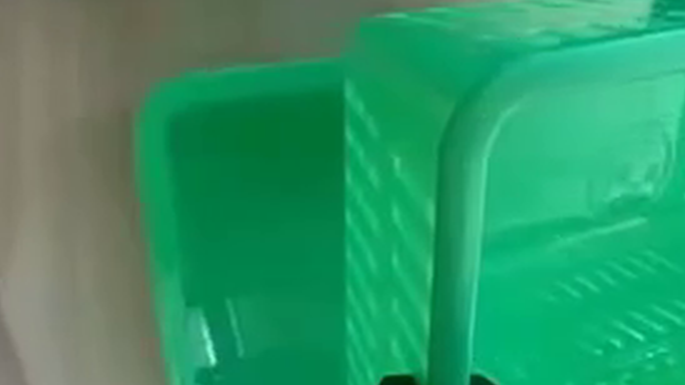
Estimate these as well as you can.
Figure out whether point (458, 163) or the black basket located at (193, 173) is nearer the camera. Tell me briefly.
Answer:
No black basket in view, so I can't say.
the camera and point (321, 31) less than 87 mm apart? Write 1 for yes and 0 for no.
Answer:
0
